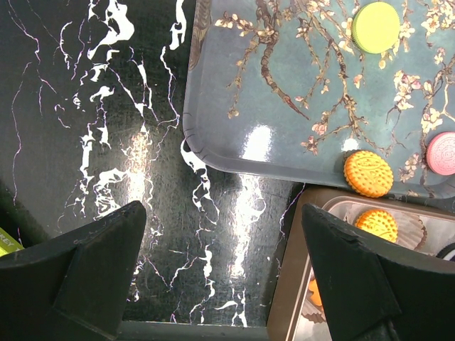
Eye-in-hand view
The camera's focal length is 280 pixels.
The tray at (284, 121) lies ahead of the gripper tips, along the gripper axis, by thirteen centimetres.
Relative to my fingers, the tray at (284, 121) is on my right.
The distance separating the green cookie at (375, 27) from the fingertips is twenty-three centimetres.
